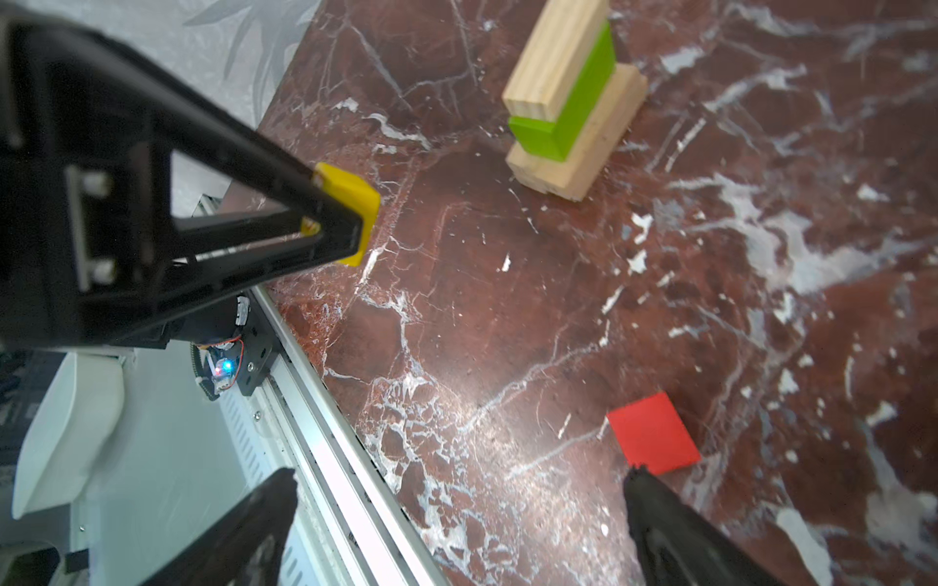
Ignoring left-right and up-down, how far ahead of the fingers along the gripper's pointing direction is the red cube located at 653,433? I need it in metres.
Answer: About 0.052 m along the axis.
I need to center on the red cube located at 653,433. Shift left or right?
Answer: Right, judging by the image.
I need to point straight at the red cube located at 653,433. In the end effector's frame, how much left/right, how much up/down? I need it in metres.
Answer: The gripper should go 0.097 m right and 0.041 m down.
